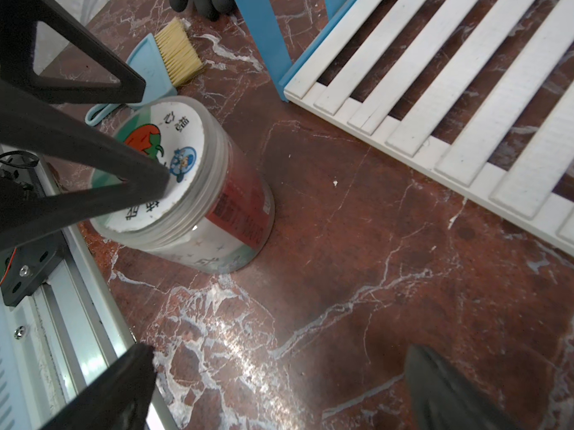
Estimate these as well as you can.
How far does the arm still need to advance before the fingertips are even with the lid at <163, 130>? Approximately 93 mm.
Is the lid at <163, 130> sitting left or right of the fingertips? Hmm, left.
Side offset from my fingertips to the tomato-printed tub at <205, 227>? About 40 mm to the left.
How much distance separates the camera from the tomato-printed tub at <205, 227>? 149 mm from the camera.
